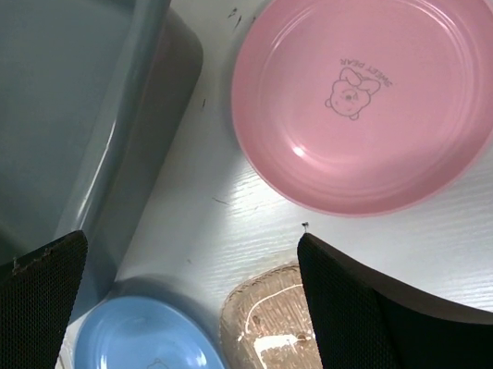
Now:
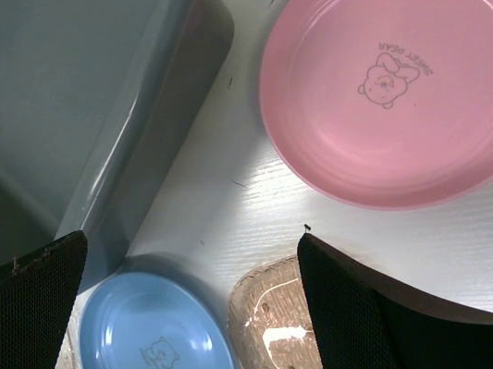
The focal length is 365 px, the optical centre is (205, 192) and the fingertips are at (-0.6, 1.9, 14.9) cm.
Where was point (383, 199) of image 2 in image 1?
[359, 206]
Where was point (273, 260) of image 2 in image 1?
[259, 273]
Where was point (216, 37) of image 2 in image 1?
[187, 61]
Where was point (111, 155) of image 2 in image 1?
[96, 176]
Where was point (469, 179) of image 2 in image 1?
[436, 181]
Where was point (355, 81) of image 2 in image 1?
[322, 96]
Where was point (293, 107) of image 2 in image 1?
[265, 123]
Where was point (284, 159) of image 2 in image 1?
[260, 174]
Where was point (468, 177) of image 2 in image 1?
[435, 179]
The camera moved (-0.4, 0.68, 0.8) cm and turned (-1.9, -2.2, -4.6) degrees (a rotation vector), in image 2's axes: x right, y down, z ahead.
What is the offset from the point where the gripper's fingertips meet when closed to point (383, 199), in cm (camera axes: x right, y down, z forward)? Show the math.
Match in image 1: (359, 206)
Lens distortion: small
Corrected for the turn = (359, 206) rotated by (1.9, 2.2, 4.6) degrees = (374, 207)
Disparity in x = 374 - 383 = -9 px, too small to triangulate
Depth ~ 28.0 cm
Right of the camera = (x - centre x) * depth / focal length = (383 - 205) * 28.0 / 365 = 13.7 cm
Down from the camera = (y - centre y) * depth / focal length = (199 - 192) * 28.0 / 365 = 0.5 cm
From the fingertips = (right, down, depth) - fingertips = (13.7, 0.5, 28.0) - (-0.6, 1.9, 14.9) = (14.3, -1.4, 13.1) cm
Between the fingers? no
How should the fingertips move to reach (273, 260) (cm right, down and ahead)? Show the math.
Match in image 1: (259, 273)
Lens distortion: small
Corrected for the turn = (259, 273) rotated by (1.9, 2.2, 4.6) degrees = (267, 265)
Disparity in x = 267 - 273 = -6 px, too small to triangulate
Depth ~ 33.5 cm
Right of the camera = (x - centre x) * depth / focal length = (273 - 205) * 33.5 / 365 = 6.2 cm
Down from the camera = (y - centre y) * depth / focal length = (260 - 192) * 33.5 / 365 = 6.2 cm
From the fingertips = (right, down, depth) - fingertips = (6.2, 6.2, 33.5) - (-0.6, 1.9, 14.9) = (6.8, 4.3, 18.6) cm
Between the fingers? no
